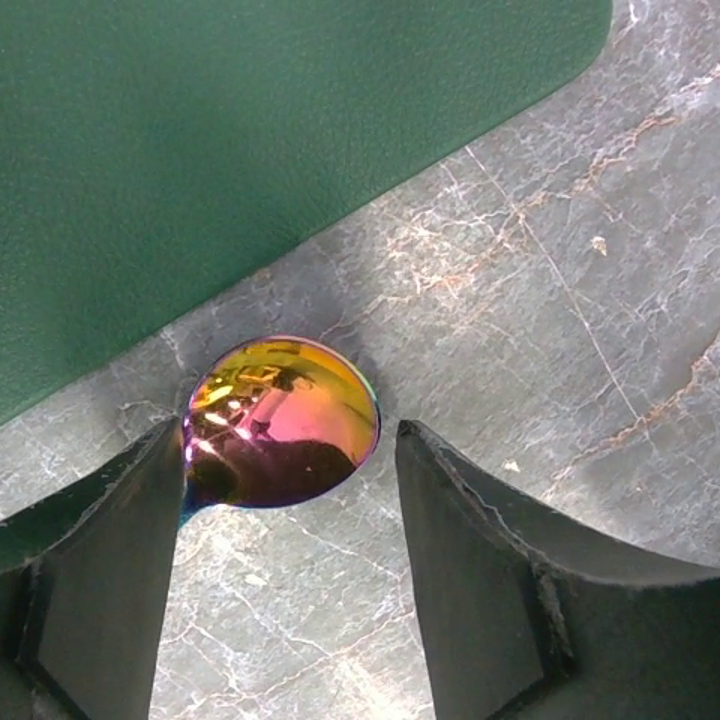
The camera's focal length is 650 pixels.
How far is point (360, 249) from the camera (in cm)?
14.7
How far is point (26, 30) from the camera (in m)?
0.13
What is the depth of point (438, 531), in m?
0.11
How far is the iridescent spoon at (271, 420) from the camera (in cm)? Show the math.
Physical span ≈ 3.8 cm
Endpoints: (257, 339), (286, 504)
Span in the image = √((286 − 257)² + (504 − 339)²) = 168 px
Distance from the camera = focal length × physical span ÷ span in the image = 650 × 3.8 ÷ 168 = 14.7 cm
